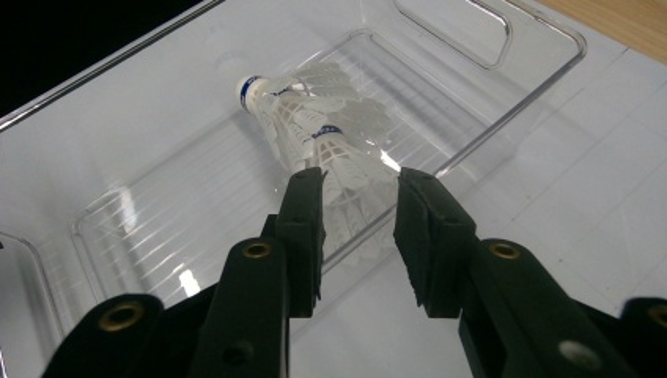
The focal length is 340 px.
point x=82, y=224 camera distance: 22.4 cm
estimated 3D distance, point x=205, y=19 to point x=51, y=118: 15.1 cm
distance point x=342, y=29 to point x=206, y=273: 20.9 cm
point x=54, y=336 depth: 19.6 cm
